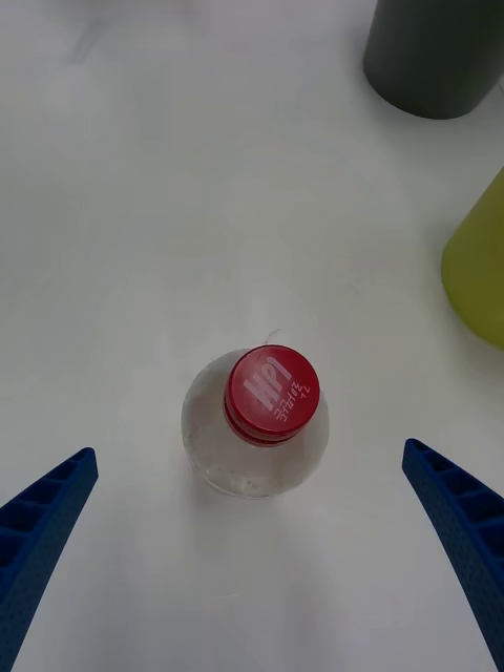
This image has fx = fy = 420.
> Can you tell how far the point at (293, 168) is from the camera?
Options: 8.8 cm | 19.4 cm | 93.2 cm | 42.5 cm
42.5 cm
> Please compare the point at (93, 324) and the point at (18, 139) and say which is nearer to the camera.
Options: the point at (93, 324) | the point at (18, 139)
the point at (93, 324)
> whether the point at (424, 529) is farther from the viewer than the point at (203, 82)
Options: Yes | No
No
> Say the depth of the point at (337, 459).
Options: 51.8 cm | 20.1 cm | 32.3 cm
32.3 cm
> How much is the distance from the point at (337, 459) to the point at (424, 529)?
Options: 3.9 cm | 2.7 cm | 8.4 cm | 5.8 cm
8.4 cm
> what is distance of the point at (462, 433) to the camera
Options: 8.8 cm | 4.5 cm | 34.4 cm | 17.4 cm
34.4 cm
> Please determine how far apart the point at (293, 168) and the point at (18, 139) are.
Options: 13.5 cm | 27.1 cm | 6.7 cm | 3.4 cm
27.1 cm
